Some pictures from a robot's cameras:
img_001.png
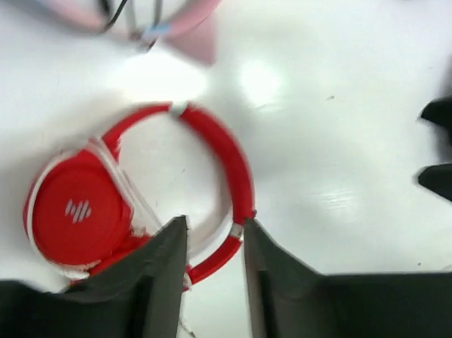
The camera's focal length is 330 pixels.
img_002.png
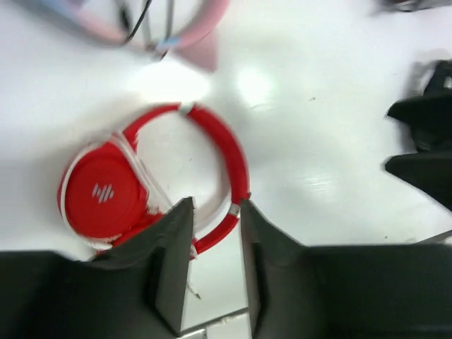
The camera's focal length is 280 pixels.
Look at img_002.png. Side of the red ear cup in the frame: left.
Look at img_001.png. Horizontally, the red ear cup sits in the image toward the left.
